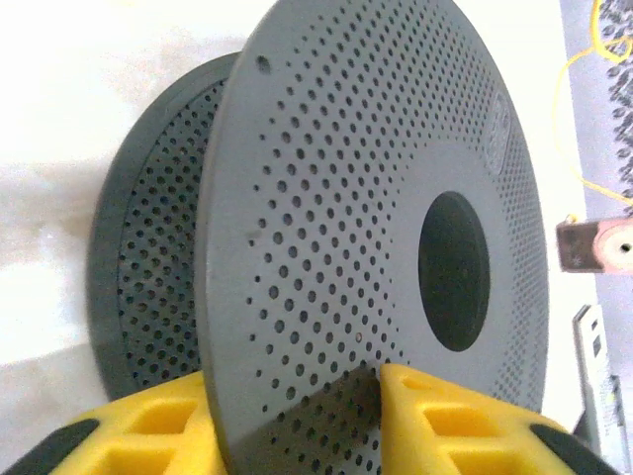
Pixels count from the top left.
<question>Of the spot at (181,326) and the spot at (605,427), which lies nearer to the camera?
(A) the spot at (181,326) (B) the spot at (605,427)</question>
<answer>A</answer>
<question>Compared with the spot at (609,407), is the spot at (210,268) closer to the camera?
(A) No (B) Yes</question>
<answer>B</answer>
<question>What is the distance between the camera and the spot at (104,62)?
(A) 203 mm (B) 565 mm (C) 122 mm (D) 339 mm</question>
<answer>C</answer>
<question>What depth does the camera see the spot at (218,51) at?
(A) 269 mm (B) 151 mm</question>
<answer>B</answer>
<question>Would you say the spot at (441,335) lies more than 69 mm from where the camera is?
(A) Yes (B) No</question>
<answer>A</answer>
